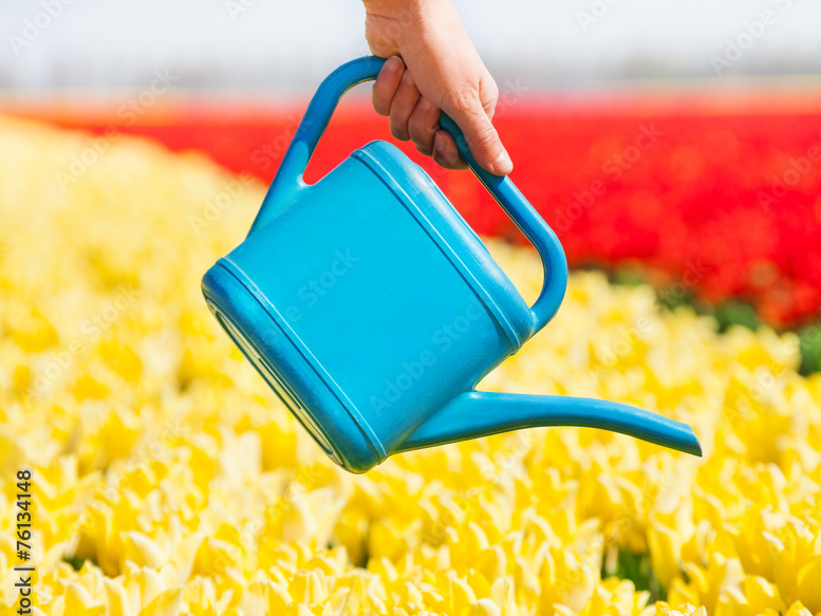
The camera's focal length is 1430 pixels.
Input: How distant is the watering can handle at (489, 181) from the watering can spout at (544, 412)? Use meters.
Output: about 0.171 m
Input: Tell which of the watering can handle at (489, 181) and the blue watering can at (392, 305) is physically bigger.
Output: the blue watering can
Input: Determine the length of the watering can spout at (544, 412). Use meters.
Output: about 0.199 m
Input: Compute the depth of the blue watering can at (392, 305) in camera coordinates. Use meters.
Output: about 0.991 m
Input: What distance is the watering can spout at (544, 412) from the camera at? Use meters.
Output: about 1.025 m
